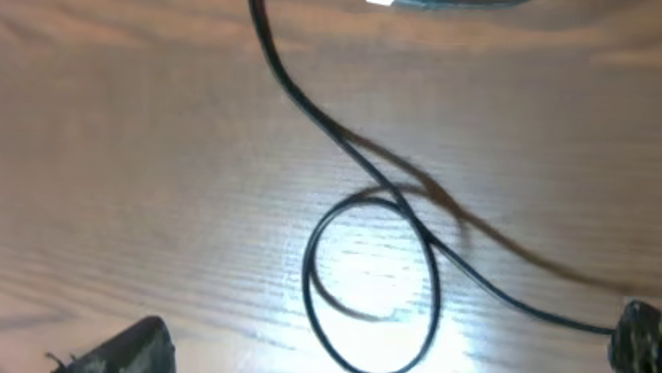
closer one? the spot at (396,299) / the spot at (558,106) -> The closer one is the spot at (558,106).
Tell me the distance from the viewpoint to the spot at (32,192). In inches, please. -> 14.3 in, roughly.
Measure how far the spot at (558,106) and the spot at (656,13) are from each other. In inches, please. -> Looks like 2.3 in.
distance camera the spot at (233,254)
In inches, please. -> Its depth is about 12.6 in.
